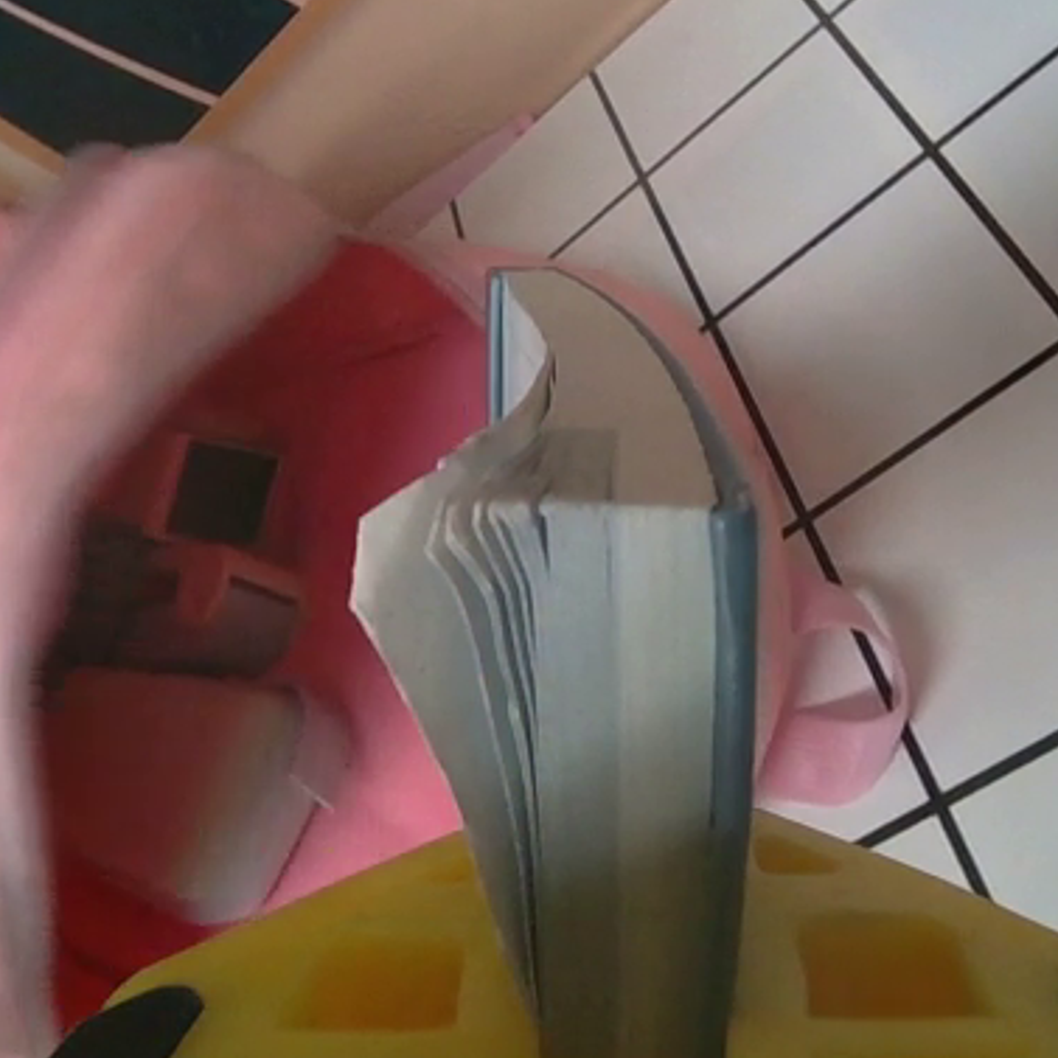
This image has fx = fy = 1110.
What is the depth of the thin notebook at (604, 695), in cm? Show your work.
Real span ≈ 2.0 cm
Edges: (405, 691), (753, 699)
Span in the image = sqrt((753 - 405)^2 + (699 - 691)^2) = 348 px
Depth = focal length * real span / span in the image = 1110 * 2.0 / 348 = 6.4 cm
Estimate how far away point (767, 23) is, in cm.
47.9
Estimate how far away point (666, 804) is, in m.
0.062
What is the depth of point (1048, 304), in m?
0.335
